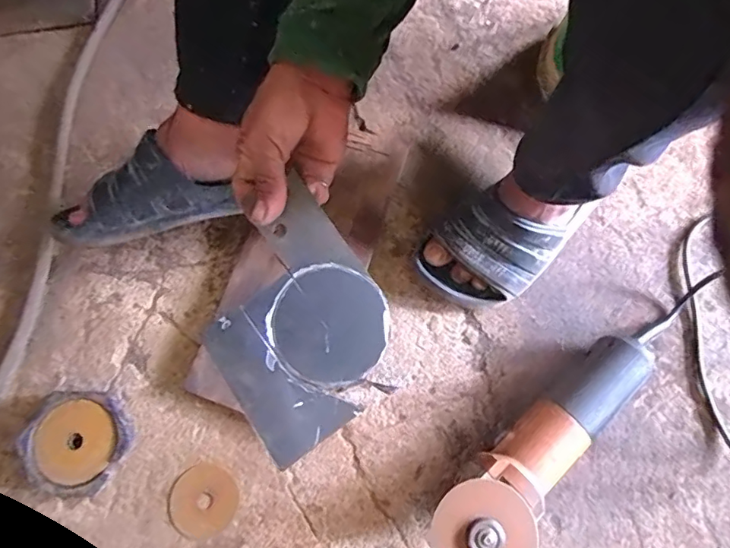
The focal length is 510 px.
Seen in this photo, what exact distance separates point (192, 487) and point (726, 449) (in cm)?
54.3

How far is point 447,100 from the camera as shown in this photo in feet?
2.086

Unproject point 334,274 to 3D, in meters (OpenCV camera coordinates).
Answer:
(-0.022, 0.000, 0.378)

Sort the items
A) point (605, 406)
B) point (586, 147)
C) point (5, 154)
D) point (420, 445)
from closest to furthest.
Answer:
1. point (586, 147)
2. point (605, 406)
3. point (420, 445)
4. point (5, 154)

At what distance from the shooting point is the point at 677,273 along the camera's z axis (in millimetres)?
568

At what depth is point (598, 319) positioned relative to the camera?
557mm

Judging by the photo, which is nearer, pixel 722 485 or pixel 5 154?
pixel 722 485

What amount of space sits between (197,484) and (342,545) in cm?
15.5

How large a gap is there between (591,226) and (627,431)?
9.03 inches

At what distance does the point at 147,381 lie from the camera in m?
0.535

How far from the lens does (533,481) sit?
445mm

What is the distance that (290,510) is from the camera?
50.4 cm

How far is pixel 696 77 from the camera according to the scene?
14.44 inches

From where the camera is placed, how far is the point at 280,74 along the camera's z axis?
0.344m

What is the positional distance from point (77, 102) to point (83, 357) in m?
0.309

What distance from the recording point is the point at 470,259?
531 mm

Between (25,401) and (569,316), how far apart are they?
0.578 m

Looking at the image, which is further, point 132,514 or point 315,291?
point 132,514

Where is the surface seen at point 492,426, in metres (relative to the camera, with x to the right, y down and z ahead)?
(0.132, 0.158, 0.522)

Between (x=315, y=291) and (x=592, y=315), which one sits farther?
(x=592, y=315)

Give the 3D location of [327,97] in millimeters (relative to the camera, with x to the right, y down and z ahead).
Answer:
(-27, -124, 359)

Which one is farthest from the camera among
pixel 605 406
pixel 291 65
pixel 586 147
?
pixel 605 406

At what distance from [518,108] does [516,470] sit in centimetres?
43.2
